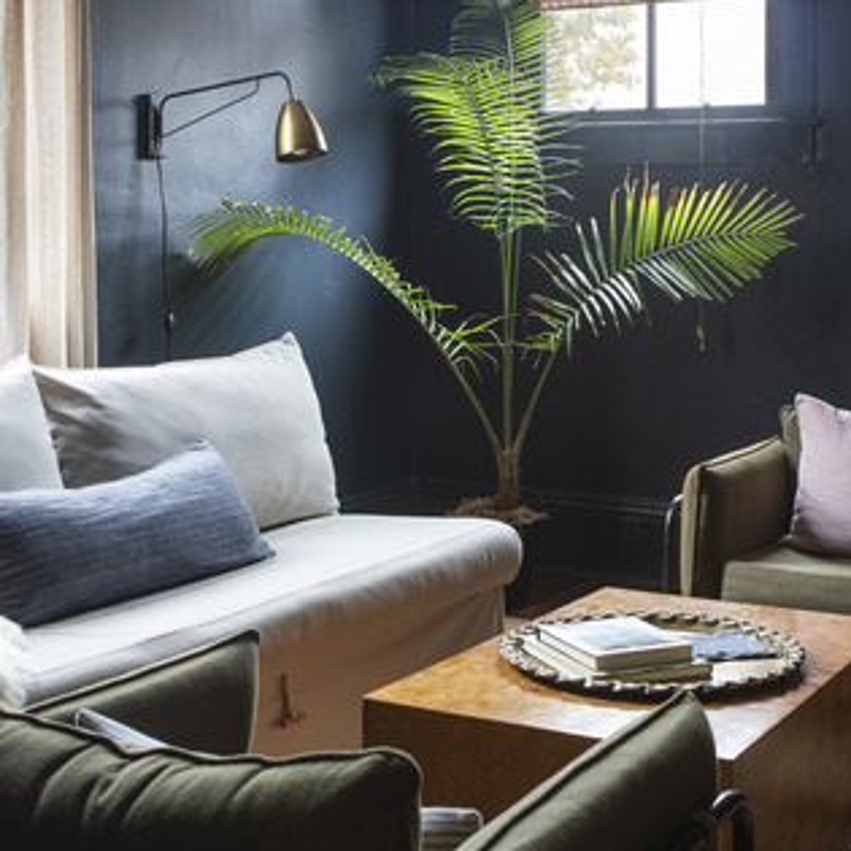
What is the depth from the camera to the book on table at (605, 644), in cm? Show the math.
Edge pixels: (537, 643), (685, 633)
Actual size across the view ≈ 27.0 cm
Size in pixels = sqrt((685 - 537)^2 + (643 - 633)^2) = 148 px
Focal length ≈ 1540 px
Distance from the camera = focal length * actual size / size in pixels = 1540 * 27.0 / 148 = 280.9 cm
